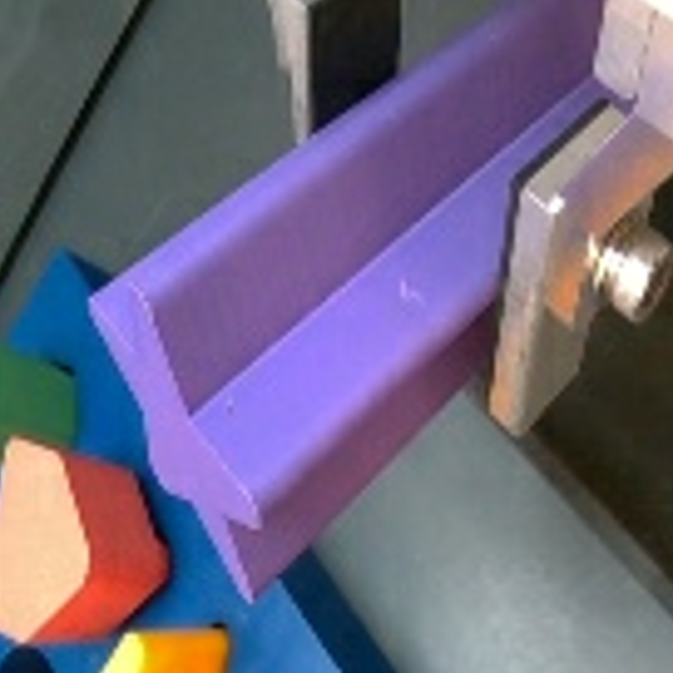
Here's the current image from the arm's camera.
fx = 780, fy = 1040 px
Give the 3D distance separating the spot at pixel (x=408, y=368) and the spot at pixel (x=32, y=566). 20.6 cm
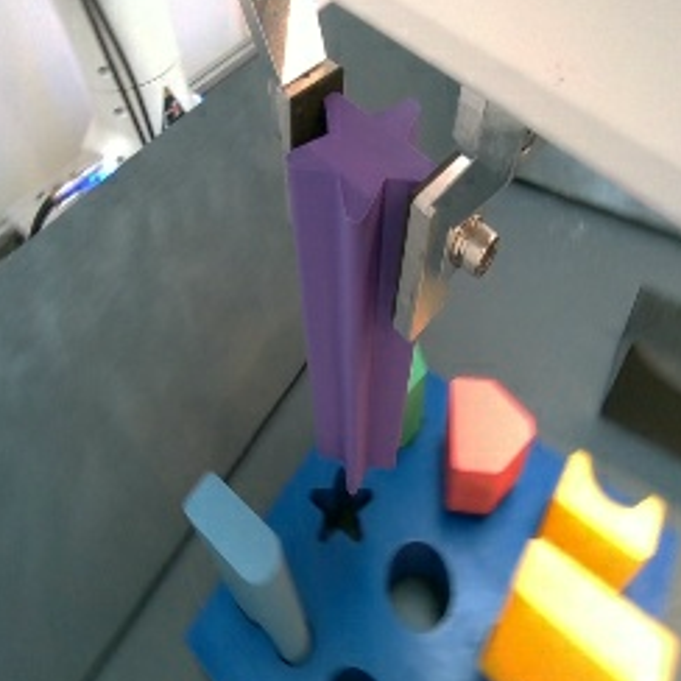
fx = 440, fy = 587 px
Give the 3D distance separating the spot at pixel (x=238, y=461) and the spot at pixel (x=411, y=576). 16.8 cm
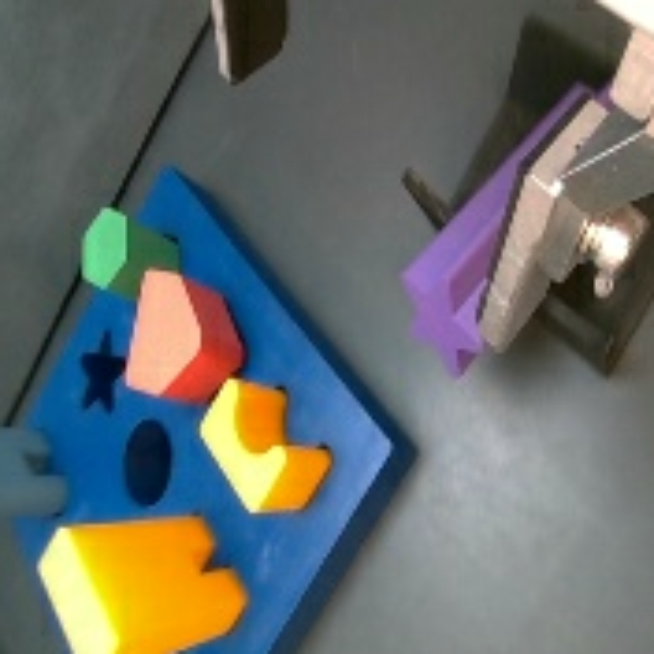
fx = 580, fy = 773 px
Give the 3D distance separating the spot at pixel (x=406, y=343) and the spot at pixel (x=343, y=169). 10.6 cm
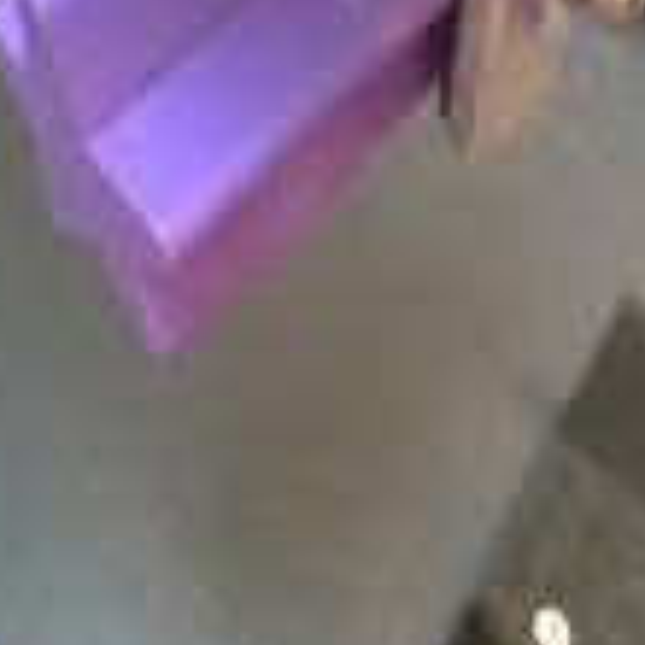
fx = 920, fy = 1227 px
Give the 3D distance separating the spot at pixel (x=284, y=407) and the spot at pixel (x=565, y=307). 10.3 cm
